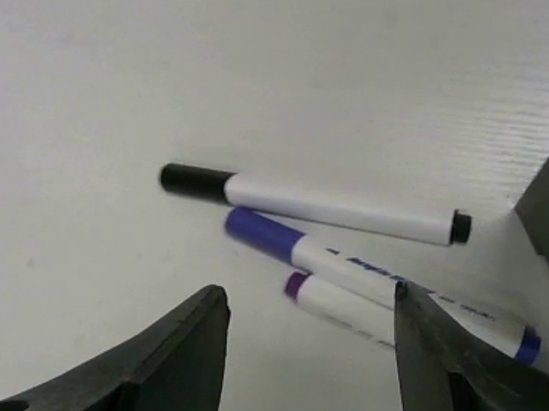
the spot at x=385, y=5 camera range (cm) = 22.6
the spot at x=100, y=384 camera range (cm) = 8.6
the spot at x=536, y=325 camera range (cm) = 19.5
the spot at x=148, y=298 camera range (cm) = 24.4
the spot at x=146, y=370 camera range (cm) = 9.2
the spot at x=361, y=322 camera range (cm) = 20.5
the spot at x=457, y=185 depth estimate (cm) = 20.9
the spot at x=536, y=325 distance from the spot at x=457, y=185 (cm) = 5.6
